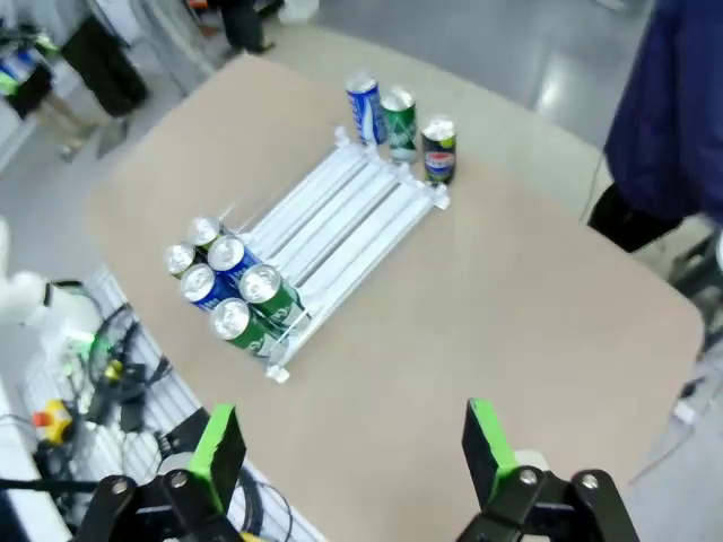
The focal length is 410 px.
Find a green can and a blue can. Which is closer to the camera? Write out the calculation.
Green can: at (398, 102), depth ≈ 57.3 cm
Blue can: at (205, 288), depth ≈ 49.3 cm
Compare the depths: 49.3 < 57.3
Answer: blue can
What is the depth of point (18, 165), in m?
2.718
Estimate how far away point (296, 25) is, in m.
2.437
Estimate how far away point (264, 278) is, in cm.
48.1
